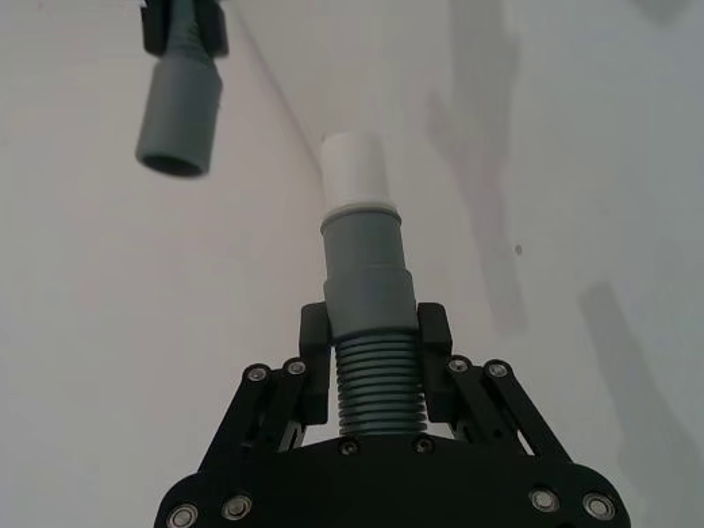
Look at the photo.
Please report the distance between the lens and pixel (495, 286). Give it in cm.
It's 27.5 centimeters away.
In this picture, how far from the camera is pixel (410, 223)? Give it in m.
About 0.342 meters from the camera.
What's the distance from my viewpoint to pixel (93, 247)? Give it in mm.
The camera is 481 millimeters from pixel (93, 247).
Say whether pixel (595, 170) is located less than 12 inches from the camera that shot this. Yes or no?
Yes
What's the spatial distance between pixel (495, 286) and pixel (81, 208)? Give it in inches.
About 15.7 inches apart.
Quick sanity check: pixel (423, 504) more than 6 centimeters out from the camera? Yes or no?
Yes
